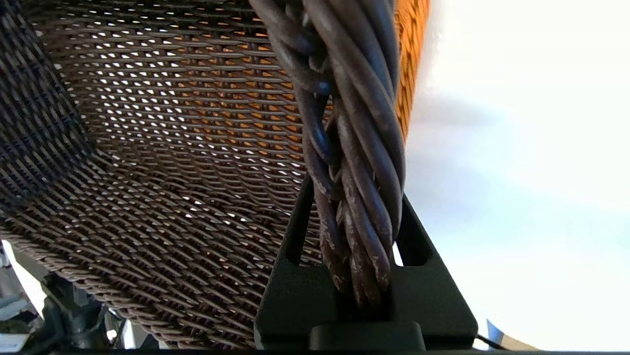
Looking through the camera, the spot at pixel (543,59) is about 12.6 inches away.
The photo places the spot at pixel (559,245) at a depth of 13.7 inches.
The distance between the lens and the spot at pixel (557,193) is 13.3 inches.
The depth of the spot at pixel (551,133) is 13.0 inches.
